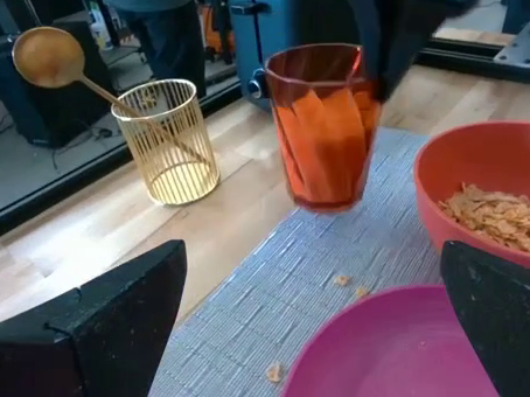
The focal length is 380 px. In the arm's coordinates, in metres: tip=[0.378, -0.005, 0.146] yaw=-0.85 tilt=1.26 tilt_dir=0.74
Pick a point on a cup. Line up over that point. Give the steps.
Cup: at (327, 125)
Where the gripper would land: below the picture
Error right in the picture ≈ 0.018 m
Error up in the picture ≈ 0.156 m
Picture right, in the arm's axes = (cos(yaw), sin(yaw)) = (cos(-0.85), sin(-0.85)) = (0.660, -0.751)
Picture up, in the arm's axes = (-sin(yaw), cos(yaw)) = (0.751, 0.660)
Move = error right × picture right + error up × picture up = 0.018 × (0.660, -0.751) + 0.156 × (0.751, 0.660) = (0.129, 0.089) m
Target = tip + move = (0.378, -0.005) + (0.129, 0.089) = (0.507, 0.084) m
Distance to move = √(0.129² + 0.089²) = 0.157 m
Already lined up (within 0.02 m)? 0.157 ≥ 0.02, so no
